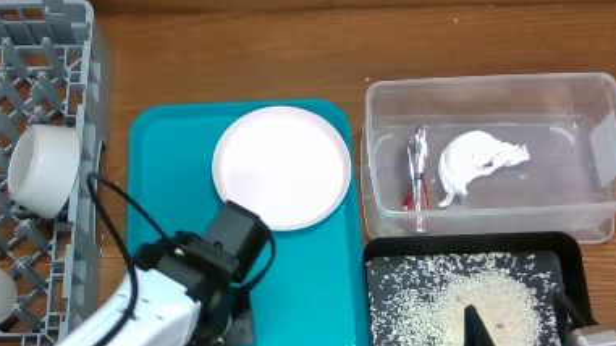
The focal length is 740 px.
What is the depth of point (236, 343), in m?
0.769
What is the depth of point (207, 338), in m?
0.726
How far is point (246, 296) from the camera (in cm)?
78.2
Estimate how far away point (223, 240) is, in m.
0.671
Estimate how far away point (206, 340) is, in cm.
73.0
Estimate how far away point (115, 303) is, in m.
0.546
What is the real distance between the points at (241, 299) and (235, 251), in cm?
12.5
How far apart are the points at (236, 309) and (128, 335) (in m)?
0.267
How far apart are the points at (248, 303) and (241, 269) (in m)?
0.097
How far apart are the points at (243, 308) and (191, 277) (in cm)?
19.5
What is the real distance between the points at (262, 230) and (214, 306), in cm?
12.1
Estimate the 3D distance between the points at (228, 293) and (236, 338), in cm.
16.4
